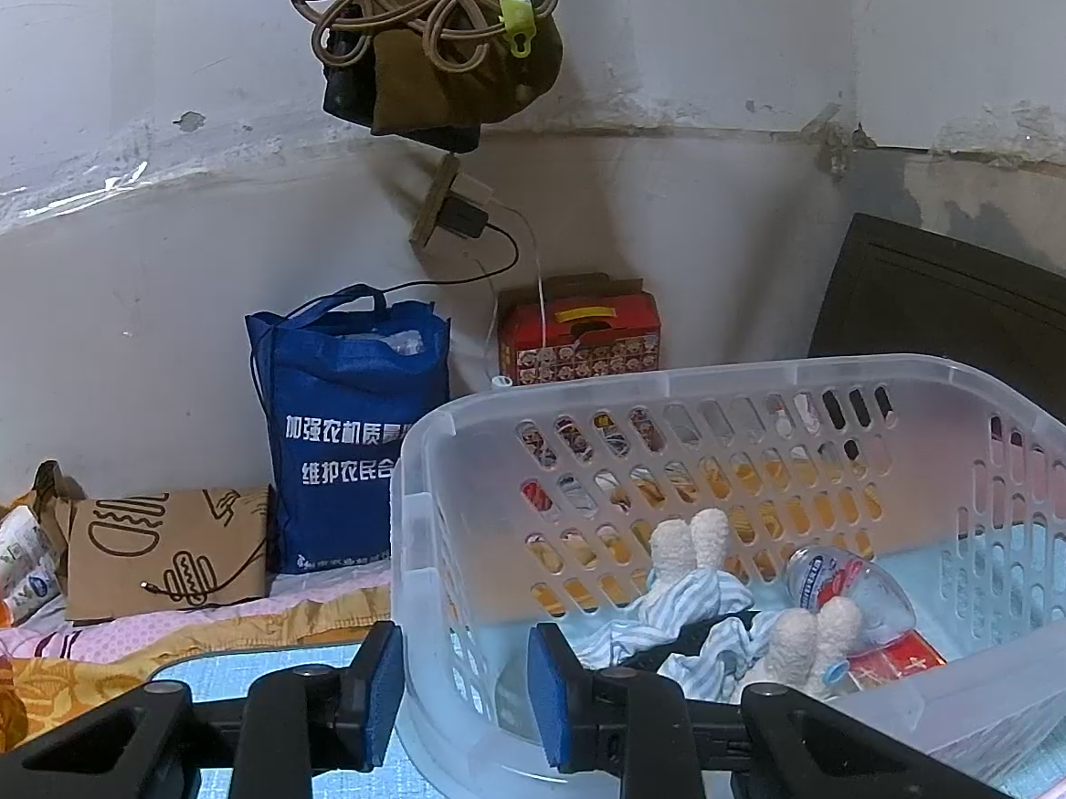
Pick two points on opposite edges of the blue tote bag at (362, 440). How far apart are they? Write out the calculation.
True span ≈ 38.0 cm
Edges: (343, 290), (377, 558)
Span in pixels = √((377 - 343)² + (558 - 290)²) = 270 px
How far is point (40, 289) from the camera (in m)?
0.776
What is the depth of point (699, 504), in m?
0.301
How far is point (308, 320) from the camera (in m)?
0.877
